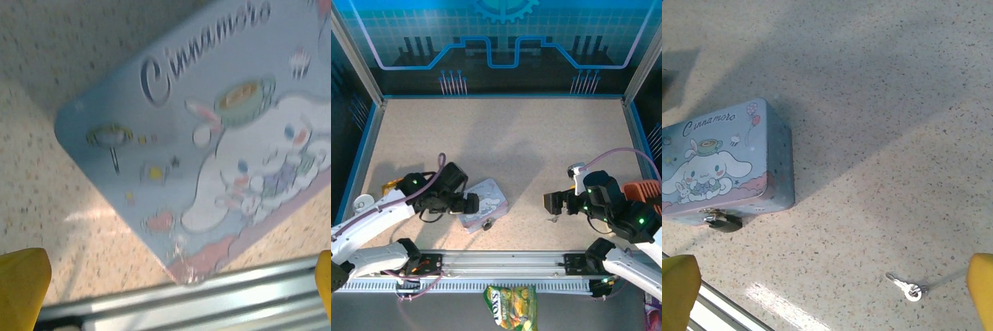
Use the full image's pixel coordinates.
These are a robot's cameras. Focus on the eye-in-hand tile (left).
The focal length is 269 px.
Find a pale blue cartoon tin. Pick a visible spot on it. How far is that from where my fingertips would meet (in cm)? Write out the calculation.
Where the fingertips would meet: pixel (181, 263), depth ≈ 9.3 cm
Pale blue cartoon tin: pixel (233, 137), depth ≈ 15.0 cm
Ahead = object depth − fingertip depth = 15.0 − 9.3 = 5.7 cm
Right of the fingertips ≈ 3.0 cm
Down from the fingertips ≈ -5.0 cm
Distance = √(ahead² + right² + down²) = √(5.7² + 3.0² + (-5.0)²) = 8.2 cm
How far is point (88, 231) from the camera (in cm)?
22.1
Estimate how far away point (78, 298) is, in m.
0.232
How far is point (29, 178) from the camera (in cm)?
20.3
